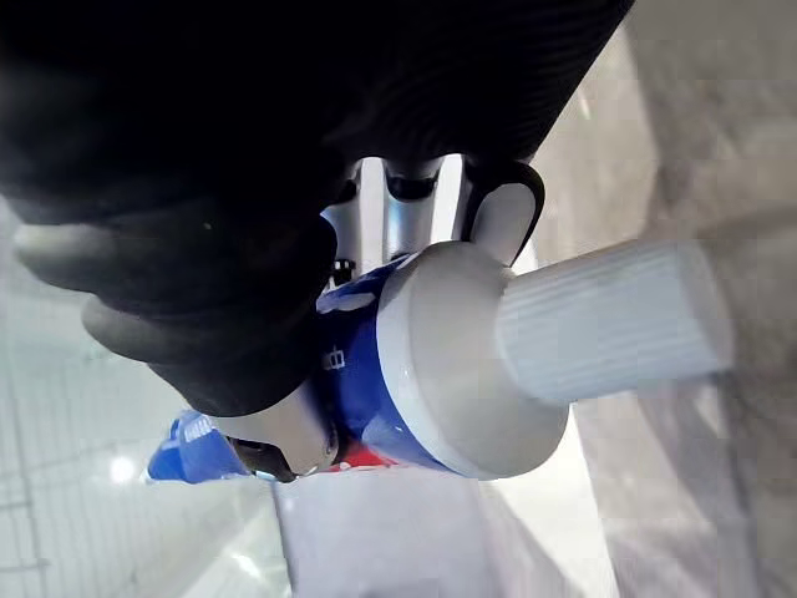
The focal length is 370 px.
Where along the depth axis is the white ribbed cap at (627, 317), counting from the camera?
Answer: 6.2 centimetres.
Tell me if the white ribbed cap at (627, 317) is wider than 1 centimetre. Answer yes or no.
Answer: Yes.
